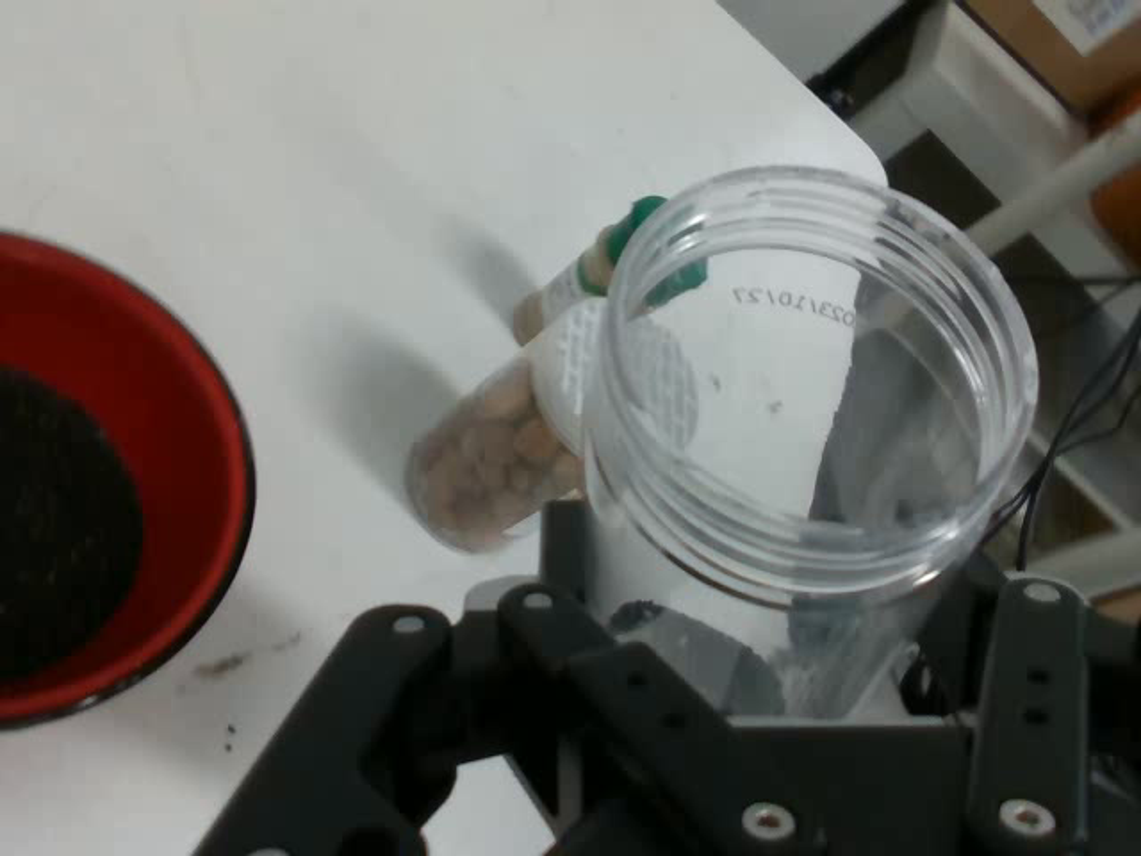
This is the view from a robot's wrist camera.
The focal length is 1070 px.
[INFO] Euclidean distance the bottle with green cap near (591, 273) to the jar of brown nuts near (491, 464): 114 millimetres
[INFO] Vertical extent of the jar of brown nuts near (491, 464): 93 millimetres
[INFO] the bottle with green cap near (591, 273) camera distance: 482 millimetres
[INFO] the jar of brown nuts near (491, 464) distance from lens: 415 millimetres
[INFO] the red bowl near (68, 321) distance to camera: 364 millimetres
